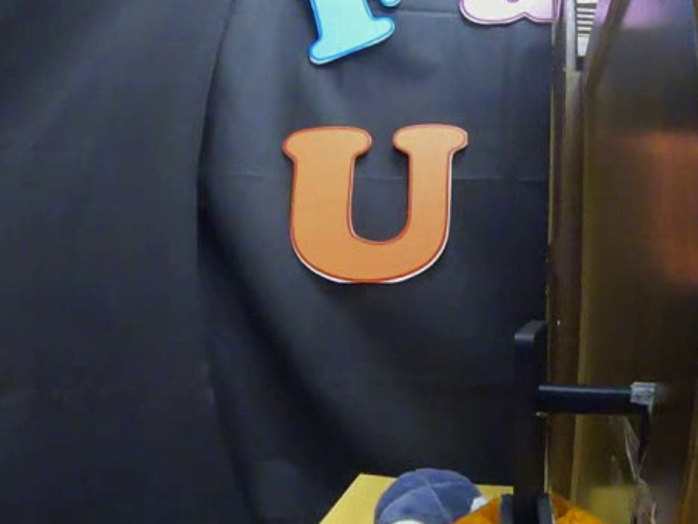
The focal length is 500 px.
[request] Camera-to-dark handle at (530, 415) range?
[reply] 11.9 centimeters
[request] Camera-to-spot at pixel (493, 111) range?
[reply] 74.1 centimeters
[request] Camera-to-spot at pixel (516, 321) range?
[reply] 73.1 centimeters
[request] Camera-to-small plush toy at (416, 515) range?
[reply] 32.3 centimeters
